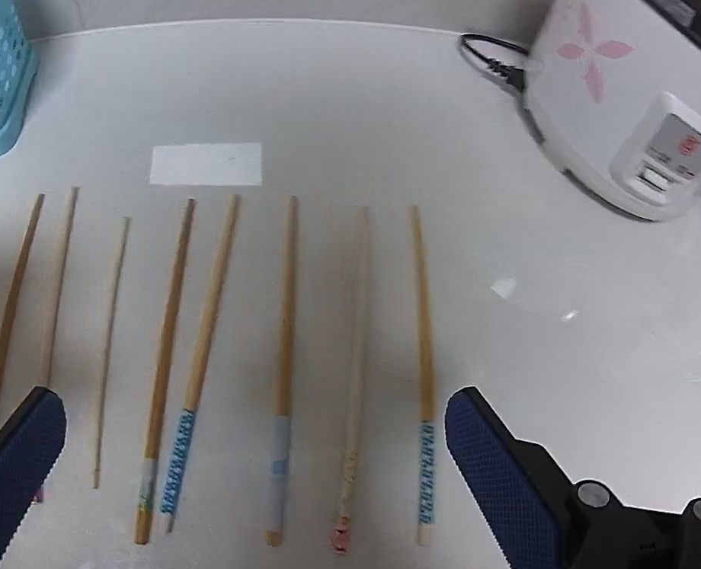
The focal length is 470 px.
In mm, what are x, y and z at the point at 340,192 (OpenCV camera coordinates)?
(-7, -71, 357)

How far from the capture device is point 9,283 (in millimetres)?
278

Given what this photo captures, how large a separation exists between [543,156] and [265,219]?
10.75 inches

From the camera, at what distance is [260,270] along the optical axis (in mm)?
318

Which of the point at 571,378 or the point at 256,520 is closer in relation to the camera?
the point at 256,520

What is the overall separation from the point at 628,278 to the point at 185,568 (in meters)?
0.408

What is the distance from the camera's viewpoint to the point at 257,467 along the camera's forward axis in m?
0.261

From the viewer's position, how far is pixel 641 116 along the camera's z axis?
29.1 cm

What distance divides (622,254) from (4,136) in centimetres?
56.8

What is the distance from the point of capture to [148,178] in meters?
0.336

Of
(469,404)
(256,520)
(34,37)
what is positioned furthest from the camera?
(34,37)

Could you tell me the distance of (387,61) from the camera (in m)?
0.440

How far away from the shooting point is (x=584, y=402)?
31.4 centimetres

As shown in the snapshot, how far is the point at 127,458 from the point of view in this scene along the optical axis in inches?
9.74

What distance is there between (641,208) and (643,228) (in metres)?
0.048

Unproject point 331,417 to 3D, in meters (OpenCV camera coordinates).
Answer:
(-0.010, 0.082, 0.283)

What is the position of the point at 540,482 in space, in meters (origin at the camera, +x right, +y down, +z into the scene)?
(0.037, 0.037, 0.078)

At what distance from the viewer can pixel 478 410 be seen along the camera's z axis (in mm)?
102

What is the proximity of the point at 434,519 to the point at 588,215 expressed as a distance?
0.293 metres

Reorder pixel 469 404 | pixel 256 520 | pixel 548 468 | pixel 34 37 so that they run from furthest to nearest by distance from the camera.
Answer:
pixel 34 37 → pixel 256 520 → pixel 469 404 → pixel 548 468

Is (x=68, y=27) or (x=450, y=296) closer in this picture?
(x=450, y=296)

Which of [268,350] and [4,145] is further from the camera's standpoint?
[4,145]

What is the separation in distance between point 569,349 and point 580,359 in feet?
0.040
